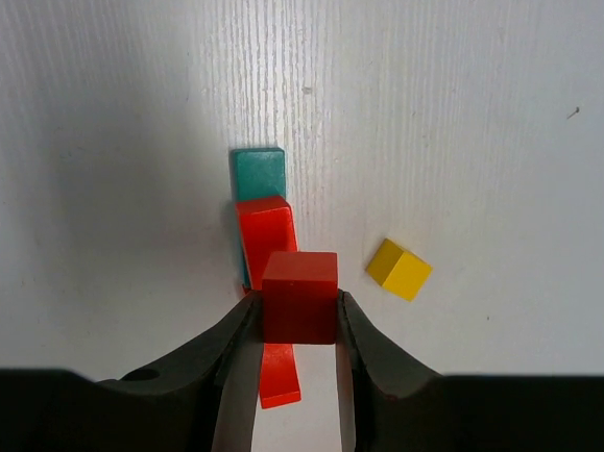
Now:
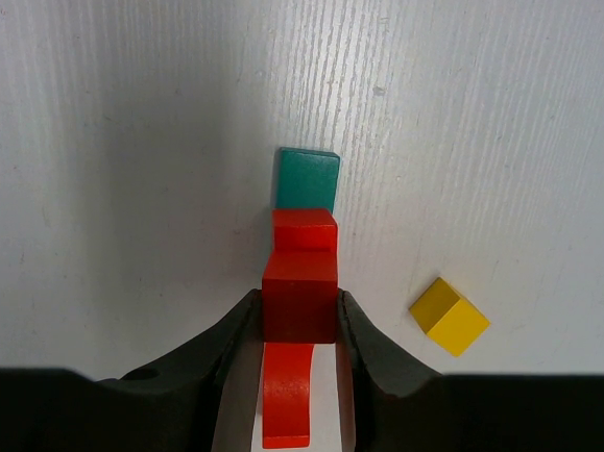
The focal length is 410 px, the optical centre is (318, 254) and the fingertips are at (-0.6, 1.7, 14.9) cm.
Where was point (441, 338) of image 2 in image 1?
[395, 288]
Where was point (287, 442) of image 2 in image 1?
[282, 399]
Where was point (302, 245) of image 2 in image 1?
[265, 227]
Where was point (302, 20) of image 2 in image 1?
[232, 41]
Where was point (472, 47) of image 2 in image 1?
[377, 42]
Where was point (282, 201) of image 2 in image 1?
[241, 195]
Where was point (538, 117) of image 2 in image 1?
[442, 92]
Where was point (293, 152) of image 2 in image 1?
[244, 152]
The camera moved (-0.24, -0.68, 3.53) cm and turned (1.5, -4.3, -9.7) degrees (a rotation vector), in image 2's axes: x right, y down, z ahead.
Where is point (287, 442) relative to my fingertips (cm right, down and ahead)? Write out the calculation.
Match in image 1: (282, 399)
Lens distortion: small
With the camera's turn undone = (282, 399) rotated by (-1.5, 4.3, 9.7) degrees = (288, 405)
Disparity in y = 405 - 442 = -37 px
Pixels from centre = 405 - 254 = 151 px
Depth = (focal length × move down - pixels from centre × move ahead) / disparity = (410 × (-0.68) - 151 × 3.53) / (-37) = (-278.8 - 533.03) / (-37) = -811.83 / (-37) = 21.9 cm
Right of the camera = (x - centre x) × depth / focal length = (287 - 318) × 21.9 / 410 = -1.7 cm
Down from the camera = (y - centre y) × depth / focal length = (442 - 254) × 21.9 / 410 = 10.0 cm
Offset = (right, down, depth) - fingertips = (-1.7, 10.0, 21.9) - (-0.6, 1.7, 14.9) = (-1.1, 8.3, 7.0) cm
If I closed now, would that point be between the fingertips? no
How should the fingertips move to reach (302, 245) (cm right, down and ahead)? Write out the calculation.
Match in image 1: (265, 227)
Lens distortion: small
With the camera's turn undone = (265, 227) rotated by (-1.5, 4.3, 9.7) degrees = (300, 232)
Disparity in y = 232 - 245 = -13 px
Pixels from centre = 232 - 254 = -22 px
Depth = (focal length × move down - pixels from centre × move ahead) / disparity = (410 × (-0.68) - (-22) × 3.53) / (-13) = (-278.8 - (-77.66)) / (-13) = -201.14 / (-13) = 15.5 cm
Right of the camera = (x - centre x) × depth / focal length = (302 - 318) × 15.5 / 410 = -0.6 cm
Down from the camera = (y - centre y) × depth / focal length = (245 - 254) × 15.5 / 410 = -0.3 cm
Offset = (right, down, depth) - fingertips = (-0.6, -0.3, 15.5) - (-0.6, 1.7, 14.9) = (0.0, -2.0, 0.6) cm
If I closed now, would that point be between the fingertips? no
